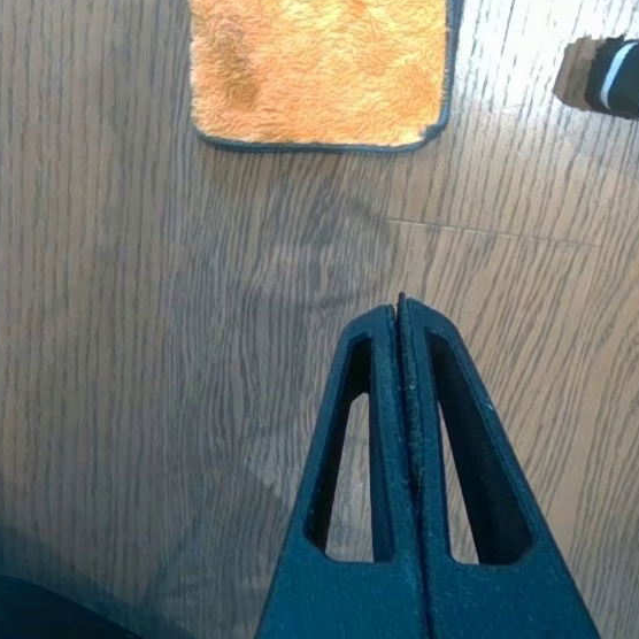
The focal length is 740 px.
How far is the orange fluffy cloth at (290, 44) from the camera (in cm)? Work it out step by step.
Physical span ≈ 13.9 cm
Endpoints: (191, 44), (453, 44)
Span in pixels = 453 − 191 = 262 px
Depth = focal length × physical span / span in pixels = 740 × 13.9 / 262 = 39.3 cm
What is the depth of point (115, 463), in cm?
49.9
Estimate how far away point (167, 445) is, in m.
0.49
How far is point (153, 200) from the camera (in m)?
0.43
